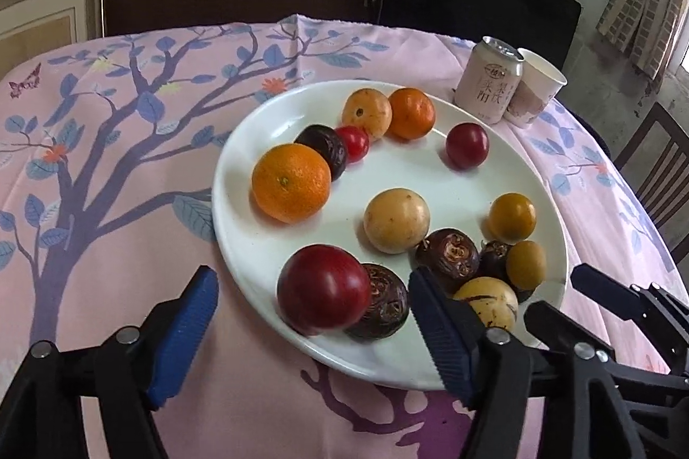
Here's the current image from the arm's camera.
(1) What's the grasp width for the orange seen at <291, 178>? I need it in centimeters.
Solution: Approx. 4.6 cm
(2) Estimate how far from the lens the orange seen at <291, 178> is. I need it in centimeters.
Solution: Approx. 17.8 cm
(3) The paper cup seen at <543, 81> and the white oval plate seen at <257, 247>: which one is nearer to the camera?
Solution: The white oval plate
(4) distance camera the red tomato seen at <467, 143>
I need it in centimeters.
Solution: Approx. 24.5 cm
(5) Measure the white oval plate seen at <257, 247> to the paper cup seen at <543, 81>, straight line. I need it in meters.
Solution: Approx. 0.349 m
